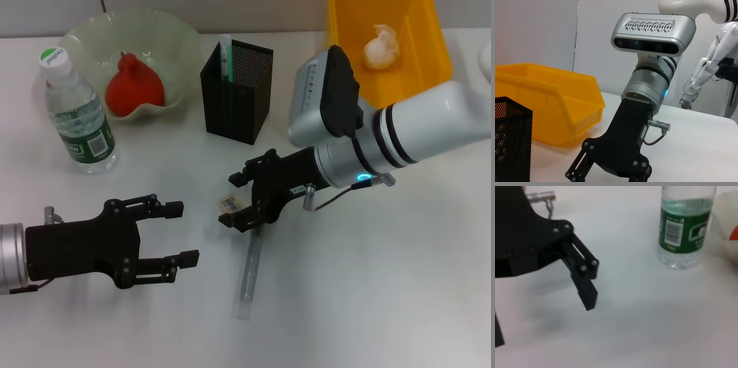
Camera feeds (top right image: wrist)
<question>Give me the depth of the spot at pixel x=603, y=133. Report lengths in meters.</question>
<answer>The spot at pixel x=603, y=133 sits about 0.518 meters away.</answer>
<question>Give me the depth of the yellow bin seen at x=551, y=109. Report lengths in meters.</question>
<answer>The yellow bin seen at x=551, y=109 sits about 0.404 meters away.</answer>
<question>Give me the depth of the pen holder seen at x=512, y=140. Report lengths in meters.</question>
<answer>The pen holder seen at x=512, y=140 sits about 0.280 meters away.</answer>
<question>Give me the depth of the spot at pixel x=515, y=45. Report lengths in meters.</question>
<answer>The spot at pixel x=515, y=45 sits about 0.574 meters away.</answer>
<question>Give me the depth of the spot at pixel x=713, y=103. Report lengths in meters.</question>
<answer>The spot at pixel x=713, y=103 sits about 2.276 meters away.</answer>
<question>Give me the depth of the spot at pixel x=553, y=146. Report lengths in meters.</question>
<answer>The spot at pixel x=553, y=146 sits about 0.431 meters away.</answer>
